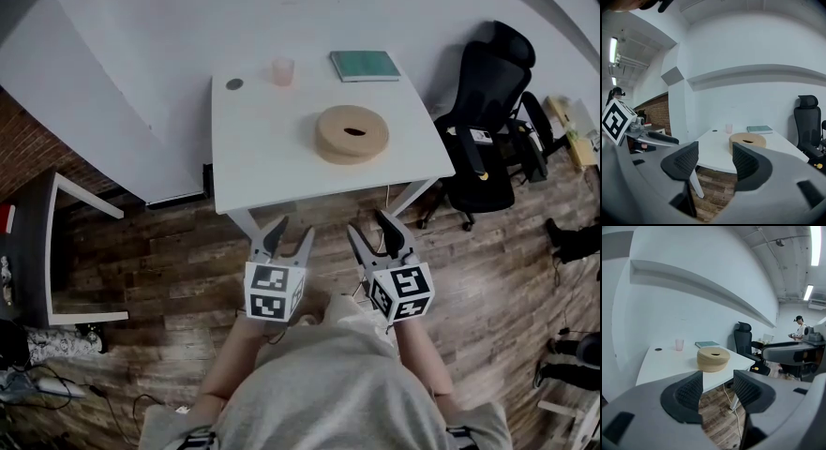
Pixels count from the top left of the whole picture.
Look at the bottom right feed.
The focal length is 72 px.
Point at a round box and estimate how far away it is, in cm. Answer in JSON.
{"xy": [713, 358], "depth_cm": 37.7}
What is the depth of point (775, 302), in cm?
262.4
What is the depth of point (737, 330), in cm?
115.0
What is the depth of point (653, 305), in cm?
50.4
